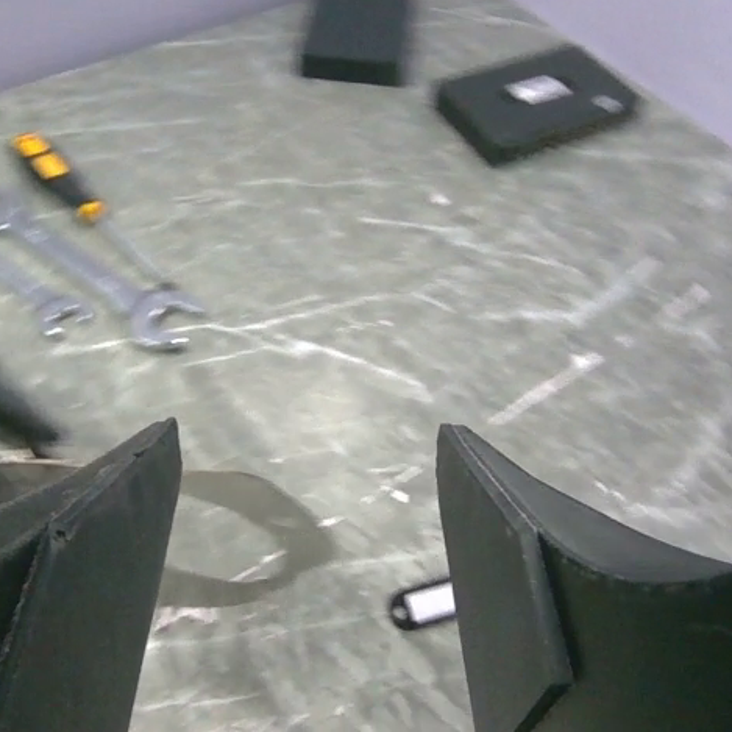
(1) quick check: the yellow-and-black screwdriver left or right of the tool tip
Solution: The answer is left.
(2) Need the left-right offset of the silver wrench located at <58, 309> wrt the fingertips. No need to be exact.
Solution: About 18 cm to the left, I think.
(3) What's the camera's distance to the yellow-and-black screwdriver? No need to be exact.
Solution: 51 cm or so.
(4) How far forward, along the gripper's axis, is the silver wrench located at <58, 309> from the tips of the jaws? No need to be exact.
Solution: About 24 cm.
